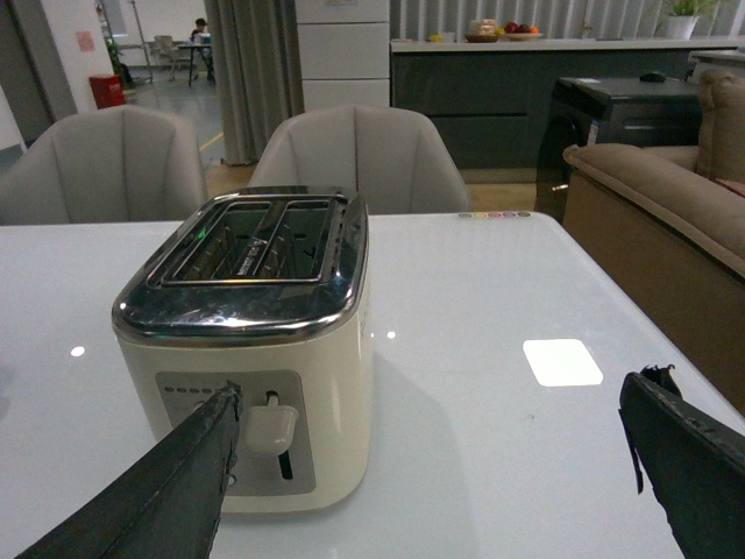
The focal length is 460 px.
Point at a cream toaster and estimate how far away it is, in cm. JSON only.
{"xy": [250, 351], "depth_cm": 25.6}
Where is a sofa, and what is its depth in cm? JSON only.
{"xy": [664, 223], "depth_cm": 123.3}
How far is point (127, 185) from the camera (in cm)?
104.7
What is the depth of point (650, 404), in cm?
9.0
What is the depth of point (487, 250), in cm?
75.0
